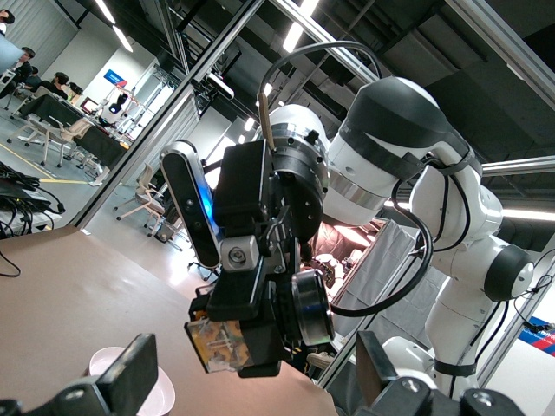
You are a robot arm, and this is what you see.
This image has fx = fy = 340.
Prompt: ok so the spot at (129, 280) and the spot at (222, 293), which one is further away from the camera in this shot
Format: JSON
Response: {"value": "spot at (129, 280)"}

Prompt: Is the spot at (444, 299) farther from the camera than the spot at (479, 274), or is it the other way around? Format: JSON
Response: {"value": "spot at (444, 299)"}

Prompt: What's the camera's distance to the spot at (280, 191)? (Unit: meters) Format: JSON
Response: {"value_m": 0.271}

Prompt: Has the spot at (438, 388) got more than 0.3 m of space between it and the camera? Format: JSON
Response: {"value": true}

Prompt: how far away is the spot at (55, 275) from the camera in this shot
(Unit: meters) Format: JSON
Response: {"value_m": 0.855}

Prompt: The spot at (55, 275) to the spot at (438, 388), how far? (Unit: meters) Format: JSON
Response: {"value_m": 0.928}

Prompt: Measure the spot at (129, 280) to the spot at (222, 293), straight line. (Unit: meters) Format: JSON
Response: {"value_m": 1.063}

